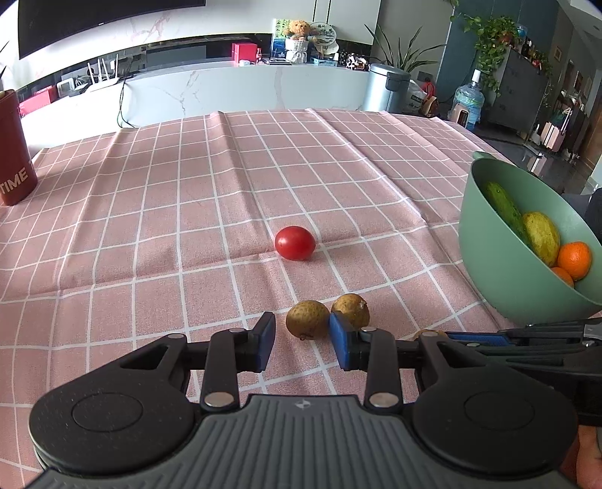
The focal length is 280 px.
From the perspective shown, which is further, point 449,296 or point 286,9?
point 286,9

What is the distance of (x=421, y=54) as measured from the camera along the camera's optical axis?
1.707 meters

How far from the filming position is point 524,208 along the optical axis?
0.838 feet

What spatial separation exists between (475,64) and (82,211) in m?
3.058

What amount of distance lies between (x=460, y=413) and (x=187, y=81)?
1.626 metres

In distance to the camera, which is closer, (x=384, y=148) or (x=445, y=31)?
(x=384, y=148)

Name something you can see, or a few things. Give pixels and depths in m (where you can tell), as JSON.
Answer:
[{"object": "tabletop", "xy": [158, 196], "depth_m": 0.256}, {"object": "dark red cup", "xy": [11, 151]}, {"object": "red tomato", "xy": [294, 243], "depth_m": 0.204}]

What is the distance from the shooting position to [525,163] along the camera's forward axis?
1823 mm

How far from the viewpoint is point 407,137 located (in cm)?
44.4

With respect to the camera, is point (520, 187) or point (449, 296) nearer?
point (449, 296)

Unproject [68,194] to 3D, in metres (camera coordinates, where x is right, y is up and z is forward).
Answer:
(-0.284, 0.069, 0.248)

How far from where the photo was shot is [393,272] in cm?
22.0

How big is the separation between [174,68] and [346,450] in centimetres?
177.4

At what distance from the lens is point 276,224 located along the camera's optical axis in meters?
0.240

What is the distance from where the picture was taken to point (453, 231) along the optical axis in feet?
0.879

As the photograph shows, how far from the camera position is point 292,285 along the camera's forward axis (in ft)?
0.657

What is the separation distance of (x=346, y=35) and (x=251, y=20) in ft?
2.163

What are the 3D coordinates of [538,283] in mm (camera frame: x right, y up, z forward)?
(157, -21, 137)
